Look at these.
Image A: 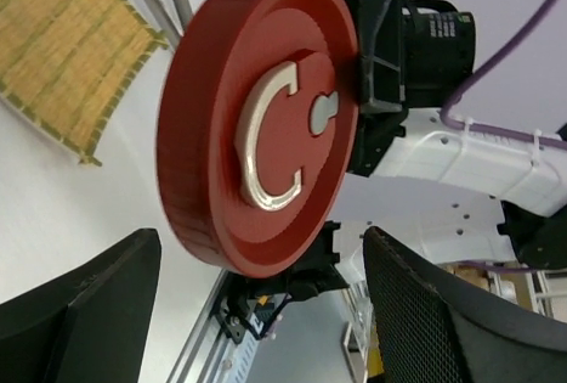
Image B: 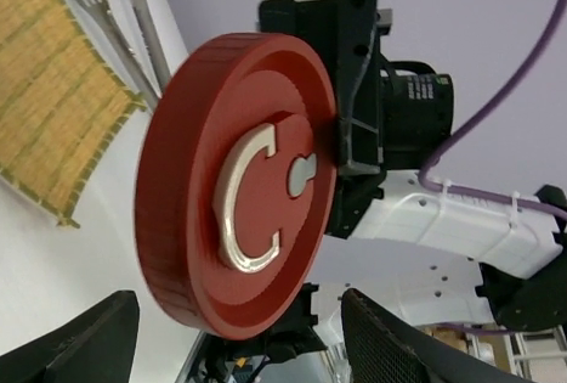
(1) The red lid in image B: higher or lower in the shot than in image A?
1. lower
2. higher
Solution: 1
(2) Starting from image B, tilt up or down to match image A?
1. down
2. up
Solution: 1
